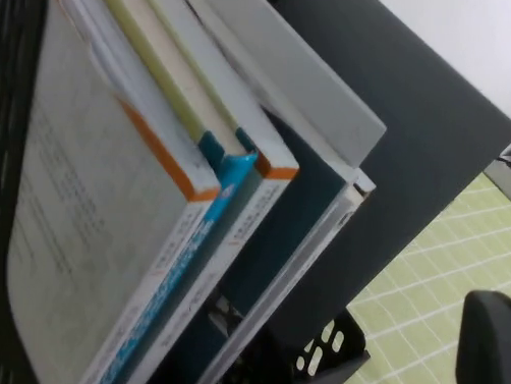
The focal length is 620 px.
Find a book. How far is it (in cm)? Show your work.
Pixel: (317, 91)
Opposite edges: (249, 53), (283, 20)
Apparent span = √((283 - 249)² + (53 - 20)²) = 47 px
Actual span ≈ 2.7 cm
Depth = focal length · actual span / apparent span = 620 · 2.7 / 47 = 35.6 cm
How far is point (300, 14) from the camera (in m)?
0.49
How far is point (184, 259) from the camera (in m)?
0.28
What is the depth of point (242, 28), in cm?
35.4
